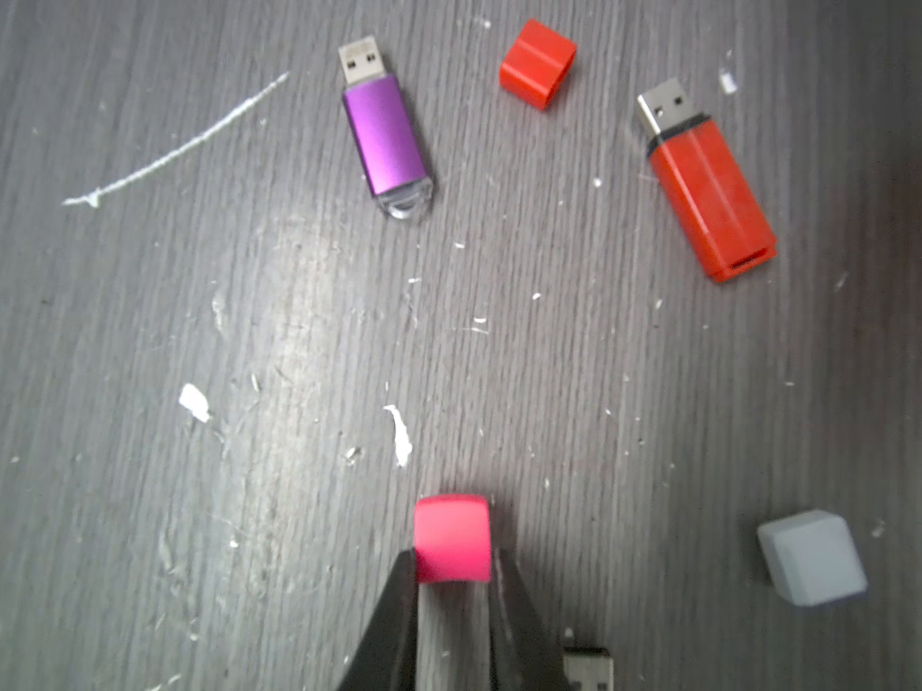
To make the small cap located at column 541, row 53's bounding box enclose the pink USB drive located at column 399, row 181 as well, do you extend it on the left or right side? Left
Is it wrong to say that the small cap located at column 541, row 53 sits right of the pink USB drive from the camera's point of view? No
